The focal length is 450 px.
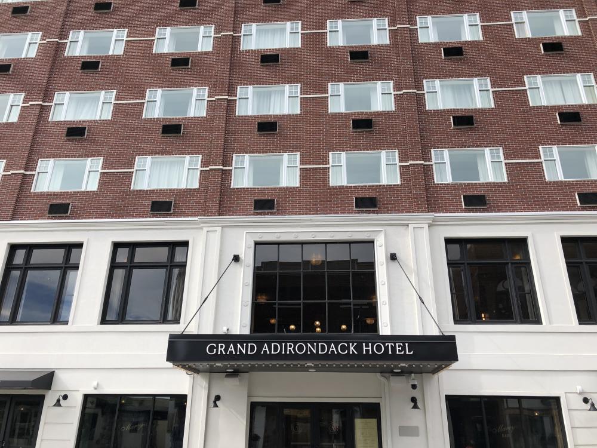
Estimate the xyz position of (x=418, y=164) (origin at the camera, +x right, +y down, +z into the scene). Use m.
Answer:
(3.76, -1.86, 13.98)

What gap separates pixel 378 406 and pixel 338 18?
13410 mm

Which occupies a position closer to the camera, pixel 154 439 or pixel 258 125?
pixel 154 439

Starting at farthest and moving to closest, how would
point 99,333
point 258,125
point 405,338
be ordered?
point 258,125
point 99,333
point 405,338

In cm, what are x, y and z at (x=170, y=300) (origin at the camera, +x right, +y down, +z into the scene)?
(-378, 225, 1314)

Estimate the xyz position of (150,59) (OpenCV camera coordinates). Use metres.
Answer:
(-5.45, -6.07, 16.44)

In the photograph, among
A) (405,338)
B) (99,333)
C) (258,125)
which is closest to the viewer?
(405,338)

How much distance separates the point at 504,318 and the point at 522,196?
3761 mm

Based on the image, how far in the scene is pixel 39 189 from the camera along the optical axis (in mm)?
14734

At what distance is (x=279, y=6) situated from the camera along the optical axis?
17031 millimetres

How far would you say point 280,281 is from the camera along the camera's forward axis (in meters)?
13.1

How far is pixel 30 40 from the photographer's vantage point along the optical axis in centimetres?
1716

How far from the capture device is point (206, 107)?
15.5m

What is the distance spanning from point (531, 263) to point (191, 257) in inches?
387

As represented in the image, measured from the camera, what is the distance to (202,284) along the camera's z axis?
1276 cm

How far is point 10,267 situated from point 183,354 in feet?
24.8

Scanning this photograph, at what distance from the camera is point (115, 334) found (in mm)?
12562

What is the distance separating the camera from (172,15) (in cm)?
1720

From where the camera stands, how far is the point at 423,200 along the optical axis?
44.0 ft

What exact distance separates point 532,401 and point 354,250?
6001mm

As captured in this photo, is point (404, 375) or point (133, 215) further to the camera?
point (133, 215)

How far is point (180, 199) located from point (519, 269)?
1040 centimetres

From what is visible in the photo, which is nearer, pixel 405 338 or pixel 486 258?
pixel 405 338
